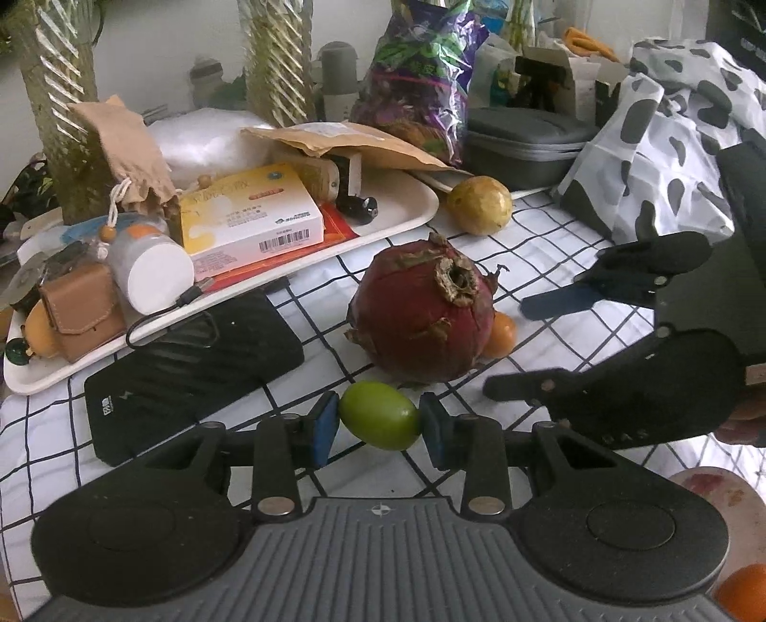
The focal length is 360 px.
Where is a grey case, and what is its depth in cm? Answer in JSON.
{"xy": [522, 144], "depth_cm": 31.1}
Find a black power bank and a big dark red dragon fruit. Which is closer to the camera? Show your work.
Black power bank: pixel (192, 364), depth ~ 19.3 cm
Big dark red dragon fruit: pixel (424, 316), depth ~ 16.1 cm
Comparison: 16.1 < 19.3
Closer: big dark red dragon fruit
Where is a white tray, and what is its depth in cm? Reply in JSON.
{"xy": [407, 216], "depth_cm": 31.5}
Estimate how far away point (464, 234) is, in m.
0.311
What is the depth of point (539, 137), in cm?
31.5
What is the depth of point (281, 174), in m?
0.295
